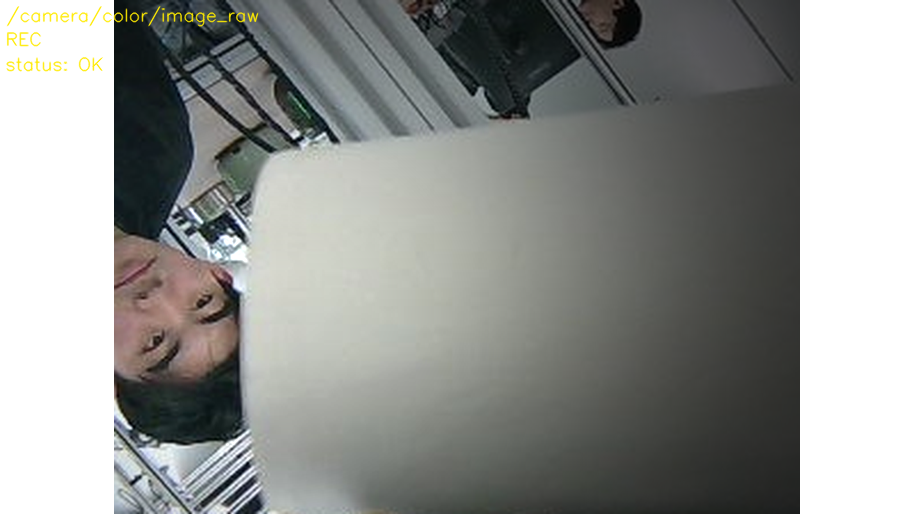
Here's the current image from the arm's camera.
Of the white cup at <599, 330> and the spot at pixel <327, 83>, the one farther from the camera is the spot at pixel <327, 83>.
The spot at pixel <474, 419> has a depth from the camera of 11.6 cm.
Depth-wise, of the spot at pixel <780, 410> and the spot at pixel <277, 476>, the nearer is the spot at pixel <780, 410>.
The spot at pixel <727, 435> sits 10.9 cm from the camera.
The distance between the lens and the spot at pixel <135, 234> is 137.1 cm.
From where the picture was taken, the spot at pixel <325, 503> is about 12.9 cm away.
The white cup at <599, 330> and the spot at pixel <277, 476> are 4.3 cm apart.
